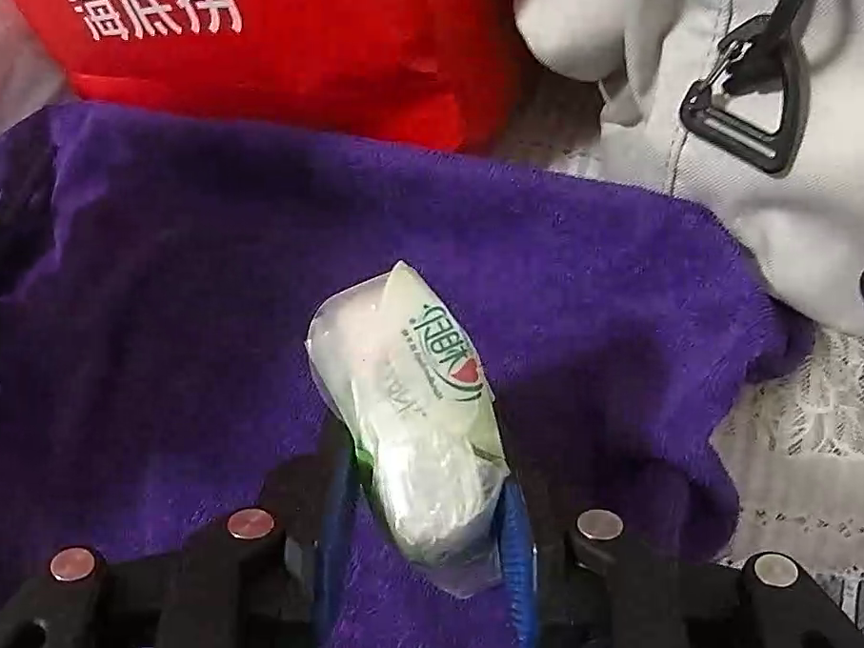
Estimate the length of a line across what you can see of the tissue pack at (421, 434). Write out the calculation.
Physical size ≈ 2.6 cm
Endpoints: (359, 464), (494, 401)
Apparent size = √((494 − 359)² + (464 − 401)²) = 149 px
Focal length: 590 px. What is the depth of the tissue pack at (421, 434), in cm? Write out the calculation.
Distance from the camera = focal length × physical size / apparent size = 590 × 2.6 / 149 = 10.3 cm
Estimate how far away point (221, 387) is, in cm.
19.1
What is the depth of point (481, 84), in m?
0.198
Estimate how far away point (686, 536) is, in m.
0.117
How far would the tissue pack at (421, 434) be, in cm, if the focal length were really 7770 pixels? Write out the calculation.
Distance from the camera = focal length × physical size / apparent size = 7770 × 2.6 / 149 = 135.6 cm
